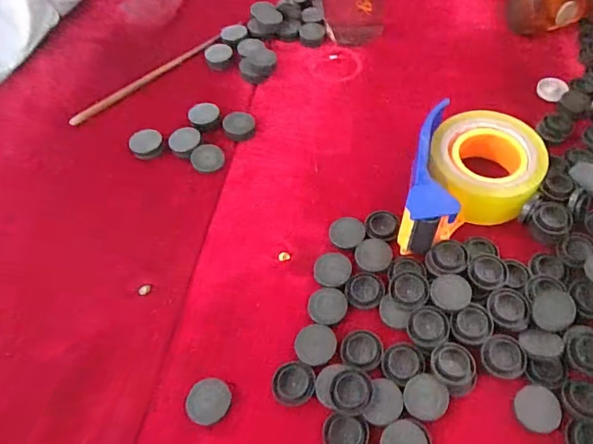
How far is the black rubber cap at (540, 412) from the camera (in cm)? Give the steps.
Endpoints: (513, 408), (561, 408)
True span ≈ 3.6 cm
Span in pixels = 561 - 513 = 48 px
Focal length ≈ 440 px
Distance = focal length * true span / span in pixels = 440 * 3.6 / 48 = 33.0 cm
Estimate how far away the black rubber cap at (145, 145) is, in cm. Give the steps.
Endpoints: (127, 143), (163, 143)
True span ≈ 3.7 cm
Span in pixels = 163 - 127 = 36 px
Distance = focal length * true span / span in pixels = 440 * 3.7 / 36 = 45.2 cm
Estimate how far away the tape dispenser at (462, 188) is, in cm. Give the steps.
Endpoints: (447, 99), (447, 239)
True span ≈ 12.6 cm
Span in pixels = 239 - 99 = 140 px
Distance = focal length * true span / span in pixels = 440 * 12.6 / 140 = 39.6 cm
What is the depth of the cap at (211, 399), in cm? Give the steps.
Endpoints: (208, 377), (208, 426)
True span ≈ 3.7 cm
Span in pixels = 426 - 377 = 49 px
Distance = focal length * true span / span in pixels = 440 * 3.7 / 49 = 33.2 cm
